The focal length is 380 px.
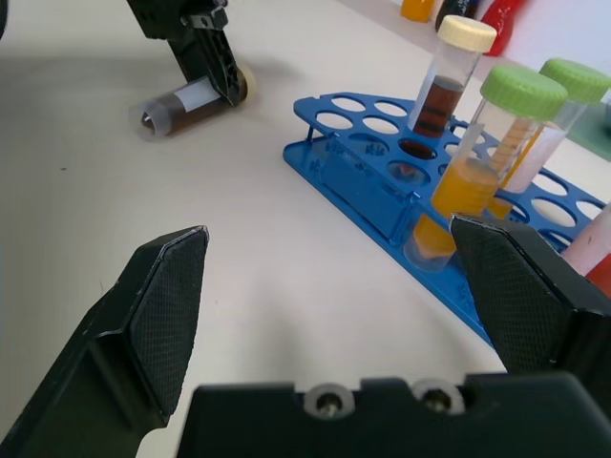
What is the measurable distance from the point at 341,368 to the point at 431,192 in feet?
0.365

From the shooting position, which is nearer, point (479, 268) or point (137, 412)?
point (137, 412)

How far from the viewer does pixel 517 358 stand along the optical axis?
7.4 centimetres

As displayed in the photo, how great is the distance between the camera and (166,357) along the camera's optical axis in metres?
0.072

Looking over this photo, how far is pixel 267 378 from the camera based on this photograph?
160mm

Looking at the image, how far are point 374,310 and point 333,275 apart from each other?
0.098 ft

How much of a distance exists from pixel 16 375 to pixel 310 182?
0.195 meters

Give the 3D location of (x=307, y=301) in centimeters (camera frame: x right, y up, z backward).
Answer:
(0.2, -3.8, -19.6)

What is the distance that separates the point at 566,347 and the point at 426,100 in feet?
0.743

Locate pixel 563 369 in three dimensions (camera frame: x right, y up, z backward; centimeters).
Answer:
(4.4, -2.4, -6.4)

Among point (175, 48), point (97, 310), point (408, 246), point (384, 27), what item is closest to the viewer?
point (97, 310)

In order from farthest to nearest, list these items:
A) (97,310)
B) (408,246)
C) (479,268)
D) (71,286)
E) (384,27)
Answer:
1. (384,27)
2. (408,246)
3. (71,286)
4. (479,268)
5. (97,310)

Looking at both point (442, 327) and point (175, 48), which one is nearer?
point (442, 327)

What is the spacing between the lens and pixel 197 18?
0.818 feet

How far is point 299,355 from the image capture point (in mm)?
172

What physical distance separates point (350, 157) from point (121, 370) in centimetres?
20.2

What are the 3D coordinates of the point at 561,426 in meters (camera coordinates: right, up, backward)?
(0.029, -0.022, -0.042)

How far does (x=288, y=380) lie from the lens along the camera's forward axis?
162 mm

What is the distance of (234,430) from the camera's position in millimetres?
45

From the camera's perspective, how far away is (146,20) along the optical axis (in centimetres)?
26.9

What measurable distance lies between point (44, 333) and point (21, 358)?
0.039 ft

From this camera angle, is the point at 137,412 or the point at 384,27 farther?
the point at 384,27

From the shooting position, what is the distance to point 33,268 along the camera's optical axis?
0.175m
